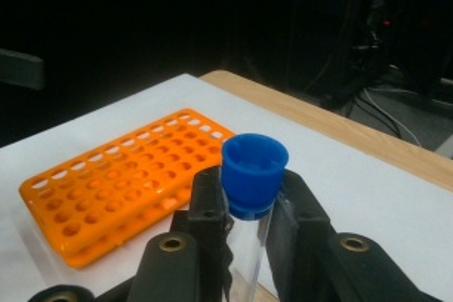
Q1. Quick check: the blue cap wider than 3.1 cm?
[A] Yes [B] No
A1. B

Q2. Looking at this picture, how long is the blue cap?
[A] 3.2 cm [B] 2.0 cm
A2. B

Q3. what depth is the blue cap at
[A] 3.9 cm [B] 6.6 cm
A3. B

